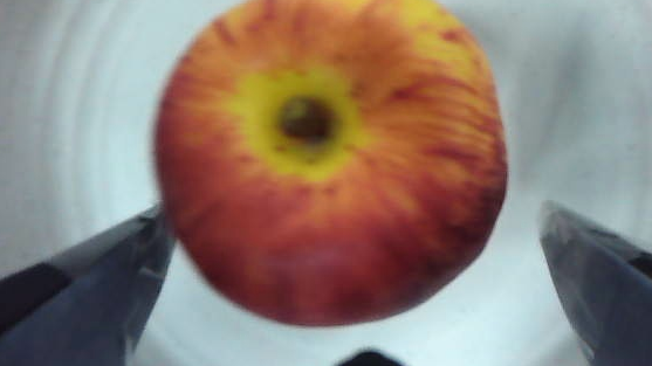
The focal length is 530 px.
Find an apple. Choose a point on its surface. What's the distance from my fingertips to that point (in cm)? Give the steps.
Where the fingertips would meet: pixel (361, 215), depth ~ 13.4 cm
Apple: pixel (330, 147), depth ~ 9.8 cm
Forward = object depth - fingertip depth = 9.8 - 13.4 = -3.6 cm
Right of the fingertips ~ -0.6 cm
Down from the fingertips ~ -2.0 cm
Total distance = sqrt(forward**2 + right**2 + down**2) = sqrt((-3.6)**2 + (-0.6)**2 + (-2.0)**2) = 4.2 cm
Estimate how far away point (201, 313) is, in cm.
15.9
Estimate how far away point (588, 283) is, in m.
0.112
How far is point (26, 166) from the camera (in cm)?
16.6
